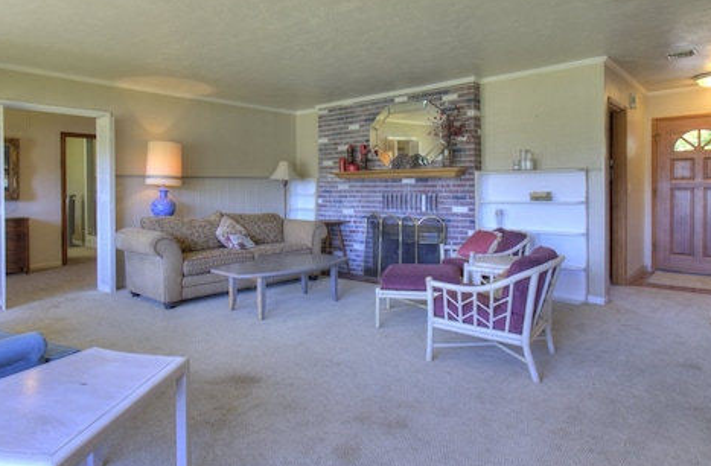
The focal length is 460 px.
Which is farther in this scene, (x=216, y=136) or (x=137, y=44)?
(x=216, y=136)

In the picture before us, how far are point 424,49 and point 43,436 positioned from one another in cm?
372

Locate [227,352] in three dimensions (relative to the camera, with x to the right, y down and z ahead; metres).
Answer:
(-0.87, 0.80, 3.18)

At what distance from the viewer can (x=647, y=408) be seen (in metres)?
2.42

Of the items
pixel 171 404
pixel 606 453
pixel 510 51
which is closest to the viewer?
pixel 606 453

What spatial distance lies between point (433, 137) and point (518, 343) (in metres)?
3.04

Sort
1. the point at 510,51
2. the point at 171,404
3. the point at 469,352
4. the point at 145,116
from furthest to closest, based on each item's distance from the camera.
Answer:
1. the point at 145,116
2. the point at 510,51
3. the point at 469,352
4. the point at 171,404

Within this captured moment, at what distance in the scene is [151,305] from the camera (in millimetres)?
4488

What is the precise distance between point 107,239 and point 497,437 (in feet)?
14.9

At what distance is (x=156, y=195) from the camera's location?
556 centimetres

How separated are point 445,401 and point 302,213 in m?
4.76

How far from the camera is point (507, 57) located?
4.18 meters

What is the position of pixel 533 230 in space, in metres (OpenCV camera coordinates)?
(1.84, -0.03, 4.83)

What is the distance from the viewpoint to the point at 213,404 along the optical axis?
243 cm

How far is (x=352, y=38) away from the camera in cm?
362

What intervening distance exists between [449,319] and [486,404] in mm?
667

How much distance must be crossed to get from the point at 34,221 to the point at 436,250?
5.69m

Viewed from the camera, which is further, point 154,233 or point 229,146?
point 229,146

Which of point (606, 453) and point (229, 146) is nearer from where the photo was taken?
point (606, 453)

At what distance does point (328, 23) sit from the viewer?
3.27m

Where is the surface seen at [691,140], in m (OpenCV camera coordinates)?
(4.17, -1.15, 5.74)

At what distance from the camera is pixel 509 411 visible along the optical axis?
2386mm

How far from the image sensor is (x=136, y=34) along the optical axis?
11.3 feet
